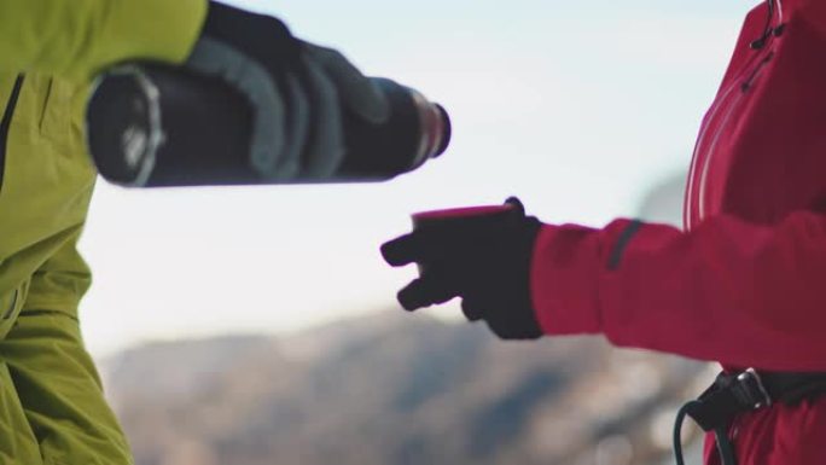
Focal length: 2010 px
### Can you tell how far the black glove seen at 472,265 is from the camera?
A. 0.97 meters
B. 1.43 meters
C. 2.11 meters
B

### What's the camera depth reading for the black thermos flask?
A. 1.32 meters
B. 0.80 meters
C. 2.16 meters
A

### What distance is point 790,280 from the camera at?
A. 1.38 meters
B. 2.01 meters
A

